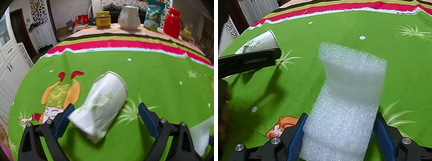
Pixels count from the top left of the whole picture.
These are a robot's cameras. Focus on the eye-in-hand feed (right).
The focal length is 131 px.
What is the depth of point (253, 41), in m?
0.189
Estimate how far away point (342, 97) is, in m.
0.100
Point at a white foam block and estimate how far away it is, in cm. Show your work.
Pixel: (347, 107)
Edges: (314, 103), (375, 117)
Span in pixels = √((375 - 314)² + (117 - 103)²) = 63 px
Real span ≈ 5.0 cm
Distance from the camera = focal length · real span / span in pixels = 131 · 5.0 / 63 = 10.4 cm
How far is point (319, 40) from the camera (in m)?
0.224
